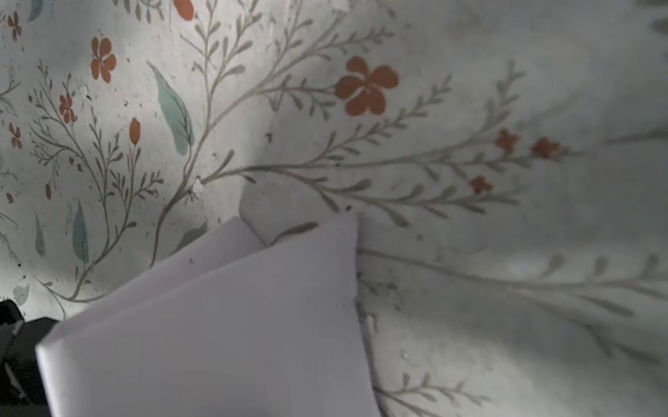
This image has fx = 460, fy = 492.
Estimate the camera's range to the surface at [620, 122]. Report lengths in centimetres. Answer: Around 9.6 cm
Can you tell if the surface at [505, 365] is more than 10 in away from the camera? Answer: No
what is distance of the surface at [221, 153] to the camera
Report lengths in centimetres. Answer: Around 14.1 cm
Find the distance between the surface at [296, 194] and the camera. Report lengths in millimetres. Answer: Around 132 mm
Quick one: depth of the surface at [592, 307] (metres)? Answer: Around 0.107 m
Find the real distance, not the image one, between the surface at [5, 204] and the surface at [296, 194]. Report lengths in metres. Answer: Around 0.207 m
